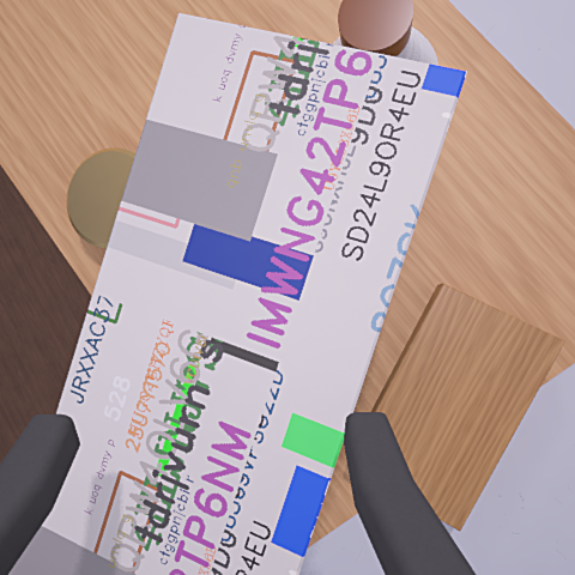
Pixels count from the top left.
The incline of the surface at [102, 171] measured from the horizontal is 0°.
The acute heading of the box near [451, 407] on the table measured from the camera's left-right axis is 63°.
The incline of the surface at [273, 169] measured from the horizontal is 0°.
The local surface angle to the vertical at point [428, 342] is 90°.
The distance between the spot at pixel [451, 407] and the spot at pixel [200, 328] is 25 centimetres.
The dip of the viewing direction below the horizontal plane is 79°.
